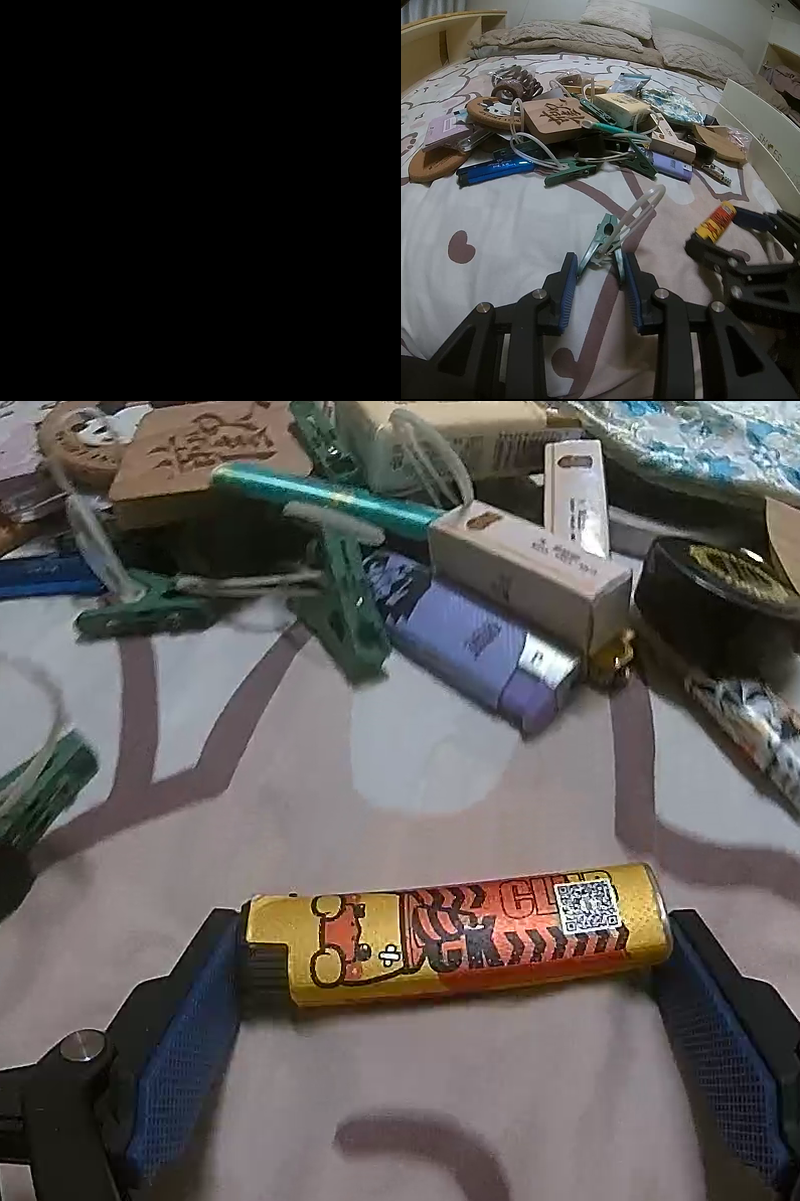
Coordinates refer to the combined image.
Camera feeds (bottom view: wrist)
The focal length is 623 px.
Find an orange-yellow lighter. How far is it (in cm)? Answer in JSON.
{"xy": [455, 935], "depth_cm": 10.3}
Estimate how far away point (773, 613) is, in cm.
13.5
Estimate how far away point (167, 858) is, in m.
0.125
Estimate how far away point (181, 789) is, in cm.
13.7
